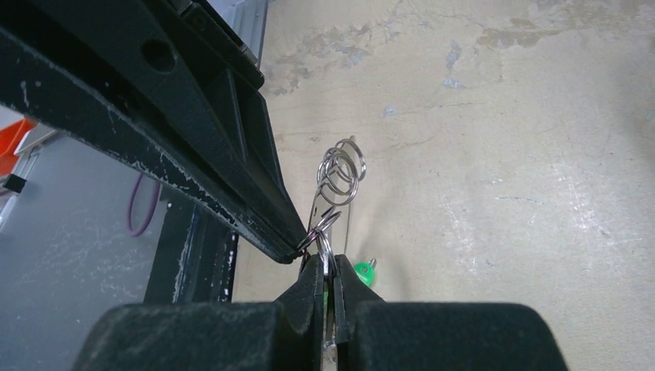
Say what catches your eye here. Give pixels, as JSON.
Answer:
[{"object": "keyring", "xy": [324, 243]}]

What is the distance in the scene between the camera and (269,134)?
15.1 cm

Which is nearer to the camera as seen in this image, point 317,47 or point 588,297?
point 588,297

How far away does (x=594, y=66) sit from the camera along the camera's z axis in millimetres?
291

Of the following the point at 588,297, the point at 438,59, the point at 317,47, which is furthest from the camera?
the point at 317,47

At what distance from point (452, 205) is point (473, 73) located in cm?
15.0

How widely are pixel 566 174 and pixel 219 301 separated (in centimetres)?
32.9

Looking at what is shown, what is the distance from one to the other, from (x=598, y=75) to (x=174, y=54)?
338mm

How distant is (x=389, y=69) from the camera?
39.1 centimetres

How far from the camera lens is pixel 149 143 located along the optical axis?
0.345 feet

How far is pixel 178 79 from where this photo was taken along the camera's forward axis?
0.328ft

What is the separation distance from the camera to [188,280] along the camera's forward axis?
35.7 centimetres

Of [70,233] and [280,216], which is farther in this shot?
[70,233]

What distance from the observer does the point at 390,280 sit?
10.81 inches

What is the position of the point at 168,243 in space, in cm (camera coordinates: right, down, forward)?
(-19.4, 6.3, 39.2)

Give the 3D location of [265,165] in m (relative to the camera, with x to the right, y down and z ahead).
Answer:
(-0.029, -0.011, 0.144)

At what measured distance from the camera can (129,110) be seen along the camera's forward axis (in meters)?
0.104

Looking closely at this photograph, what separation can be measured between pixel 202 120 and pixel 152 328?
0.279 ft
